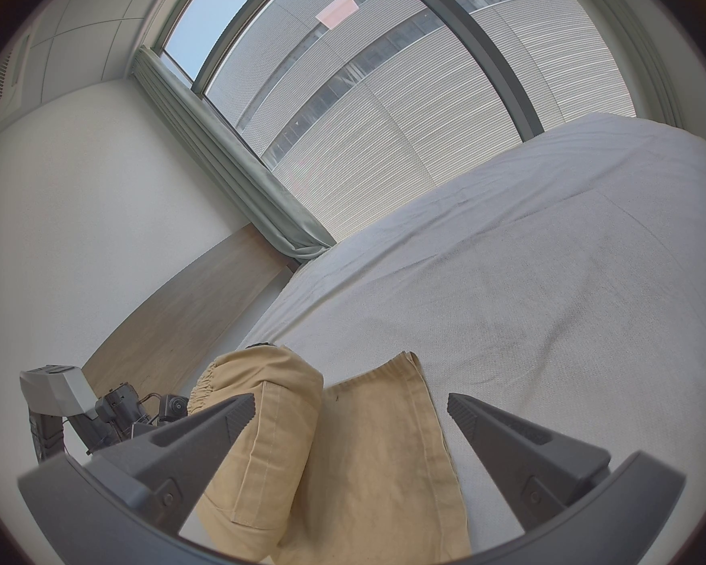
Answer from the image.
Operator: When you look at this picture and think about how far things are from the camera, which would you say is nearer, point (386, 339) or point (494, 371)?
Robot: Point (494, 371)
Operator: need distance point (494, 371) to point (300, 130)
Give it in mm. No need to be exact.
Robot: Roughly 1418 mm
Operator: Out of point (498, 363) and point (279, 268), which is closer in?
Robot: Point (498, 363)
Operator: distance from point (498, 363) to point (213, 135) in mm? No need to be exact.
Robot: Roughly 1674 mm
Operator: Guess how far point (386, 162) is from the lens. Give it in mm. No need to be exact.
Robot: Roughly 1074 mm
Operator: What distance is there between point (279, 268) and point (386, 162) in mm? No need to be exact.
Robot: Roughly 936 mm
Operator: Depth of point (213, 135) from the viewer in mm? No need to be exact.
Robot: Roughly 1009 mm
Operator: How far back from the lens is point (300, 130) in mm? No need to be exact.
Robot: Roughly 1074 mm
